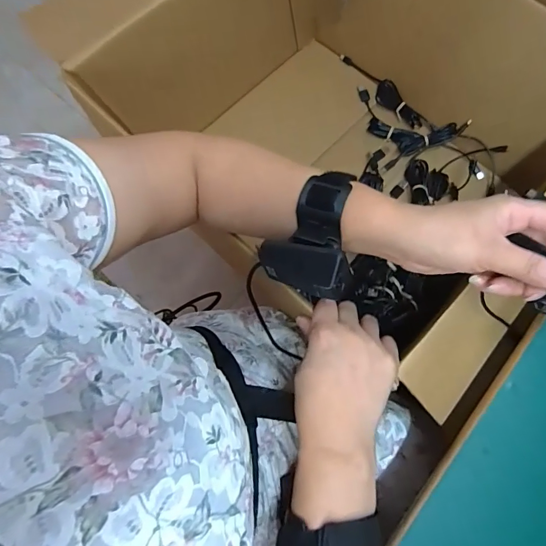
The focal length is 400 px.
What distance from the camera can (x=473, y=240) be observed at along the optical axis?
0.24m

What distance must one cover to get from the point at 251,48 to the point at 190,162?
344 mm

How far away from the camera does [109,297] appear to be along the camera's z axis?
0.21 meters

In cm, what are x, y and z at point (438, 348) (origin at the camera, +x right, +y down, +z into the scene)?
(14.2, 6.2, 33.1)

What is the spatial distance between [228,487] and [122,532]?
0.05 metres

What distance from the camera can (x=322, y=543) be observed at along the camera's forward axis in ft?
0.82

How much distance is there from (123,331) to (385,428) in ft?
1.02

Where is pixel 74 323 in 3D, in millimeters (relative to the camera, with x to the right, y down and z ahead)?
(-79, 18, 186)

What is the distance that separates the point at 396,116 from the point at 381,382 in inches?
19.16

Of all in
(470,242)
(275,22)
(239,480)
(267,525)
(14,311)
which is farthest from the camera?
(275,22)

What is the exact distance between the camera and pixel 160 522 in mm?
189

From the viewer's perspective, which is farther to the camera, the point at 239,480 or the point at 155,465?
the point at 239,480

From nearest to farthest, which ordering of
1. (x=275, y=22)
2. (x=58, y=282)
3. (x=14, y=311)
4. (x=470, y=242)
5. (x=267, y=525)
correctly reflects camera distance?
1. (x=14, y=311)
2. (x=58, y=282)
3. (x=470, y=242)
4. (x=267, y=525)
5. (x=275, y=22)

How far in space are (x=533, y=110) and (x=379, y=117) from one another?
236mm

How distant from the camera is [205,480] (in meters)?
0.20

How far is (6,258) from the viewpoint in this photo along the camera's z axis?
7.04 inches

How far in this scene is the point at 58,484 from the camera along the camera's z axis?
0.571 ft

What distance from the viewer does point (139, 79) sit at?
55.9 cm

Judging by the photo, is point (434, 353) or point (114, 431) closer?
point (114, 431)

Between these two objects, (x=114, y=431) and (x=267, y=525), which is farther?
(x=267, y=525)

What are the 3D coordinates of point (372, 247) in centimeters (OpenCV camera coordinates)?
(7.5, -2.0, 28.3)

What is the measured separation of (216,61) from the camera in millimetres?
560

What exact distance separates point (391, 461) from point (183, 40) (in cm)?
55.3
